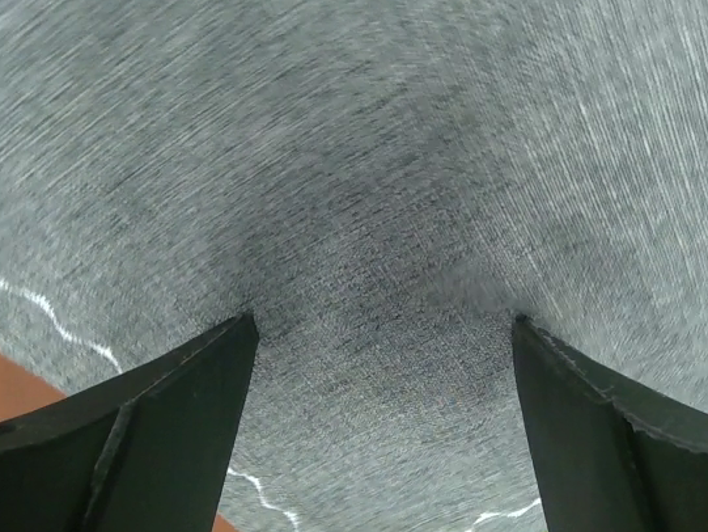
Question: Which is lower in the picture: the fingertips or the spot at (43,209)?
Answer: The fingertips.

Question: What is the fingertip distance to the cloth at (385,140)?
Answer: About 2.2 inches.

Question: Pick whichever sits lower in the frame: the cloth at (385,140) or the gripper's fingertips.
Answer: The gripper's fingertips.

